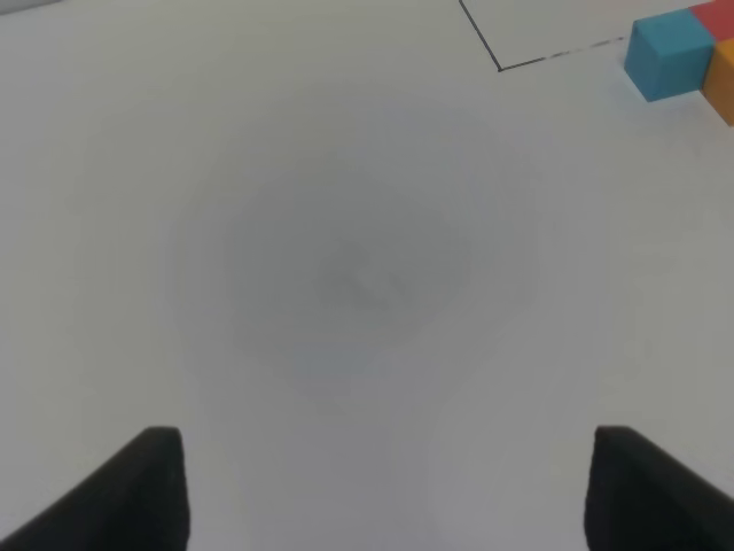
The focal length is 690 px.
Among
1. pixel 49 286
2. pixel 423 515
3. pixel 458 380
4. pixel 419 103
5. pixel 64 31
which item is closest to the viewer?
pixel 423 515

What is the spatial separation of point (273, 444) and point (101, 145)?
25.1cm

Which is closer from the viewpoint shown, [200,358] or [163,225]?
[200,358]

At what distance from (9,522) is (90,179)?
0.708ft

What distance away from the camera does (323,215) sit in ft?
1.348

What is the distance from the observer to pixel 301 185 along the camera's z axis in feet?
1.399

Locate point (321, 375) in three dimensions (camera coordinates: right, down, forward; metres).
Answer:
(-0.026, 0.048, 0.346)

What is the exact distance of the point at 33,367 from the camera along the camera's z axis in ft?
1.182

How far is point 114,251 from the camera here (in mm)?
406

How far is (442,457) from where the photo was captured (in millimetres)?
316

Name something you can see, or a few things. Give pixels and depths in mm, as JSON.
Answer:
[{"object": "teal-blue cube", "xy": [668, 56], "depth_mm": 421}]

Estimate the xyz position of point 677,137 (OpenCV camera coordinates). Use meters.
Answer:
(0.185, -0.087, 0.427)

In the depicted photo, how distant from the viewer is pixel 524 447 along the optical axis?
0.316 m

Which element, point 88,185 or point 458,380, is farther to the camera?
point 88,185

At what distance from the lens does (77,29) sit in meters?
0.537

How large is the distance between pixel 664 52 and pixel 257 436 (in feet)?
1.068

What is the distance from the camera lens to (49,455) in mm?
330

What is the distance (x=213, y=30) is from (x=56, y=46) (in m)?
0.118
